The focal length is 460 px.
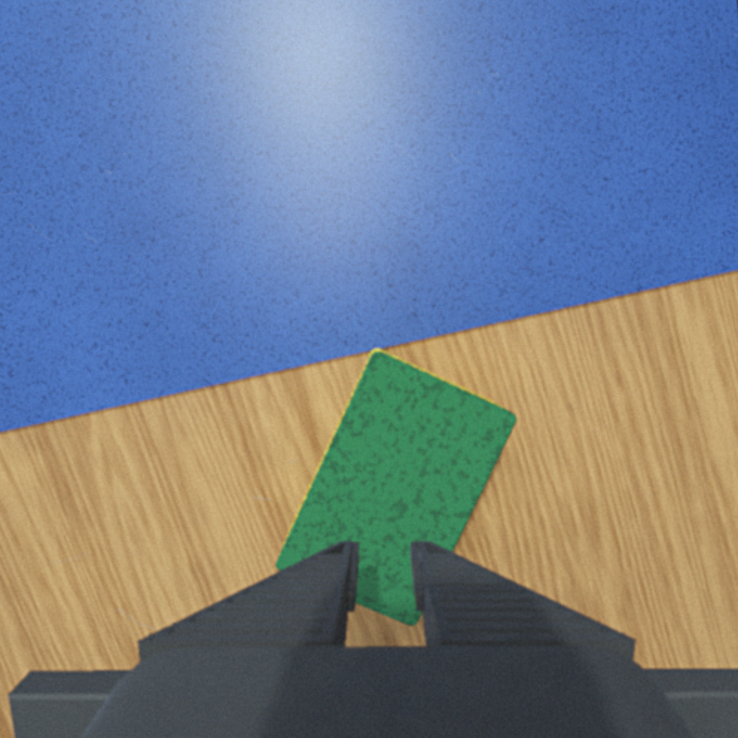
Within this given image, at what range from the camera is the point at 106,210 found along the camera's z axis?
0.206 metres

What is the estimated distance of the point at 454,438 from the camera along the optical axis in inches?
7.07

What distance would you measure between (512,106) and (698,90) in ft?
0.271

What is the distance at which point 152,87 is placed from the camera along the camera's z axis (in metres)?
0.202

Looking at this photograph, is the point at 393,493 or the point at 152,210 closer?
the point at 393,493

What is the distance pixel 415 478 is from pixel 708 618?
0.578 feet

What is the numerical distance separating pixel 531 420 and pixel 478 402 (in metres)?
0.052

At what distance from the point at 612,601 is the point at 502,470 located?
0.087 m

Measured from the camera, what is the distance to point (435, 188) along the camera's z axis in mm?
205

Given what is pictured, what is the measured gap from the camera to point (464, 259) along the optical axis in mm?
208

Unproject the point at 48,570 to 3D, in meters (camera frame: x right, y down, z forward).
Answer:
(-0.151, 0.095, 0.222)

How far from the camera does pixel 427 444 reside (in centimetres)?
18.0

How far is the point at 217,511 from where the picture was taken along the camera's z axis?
0.220 meters

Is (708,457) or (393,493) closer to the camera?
(393,493)

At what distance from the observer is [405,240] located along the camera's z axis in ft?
0.679

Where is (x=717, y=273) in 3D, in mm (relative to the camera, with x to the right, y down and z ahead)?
(160, -44, 208)

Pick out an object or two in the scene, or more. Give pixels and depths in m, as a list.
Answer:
- sponge (399, 476): 0.181 m
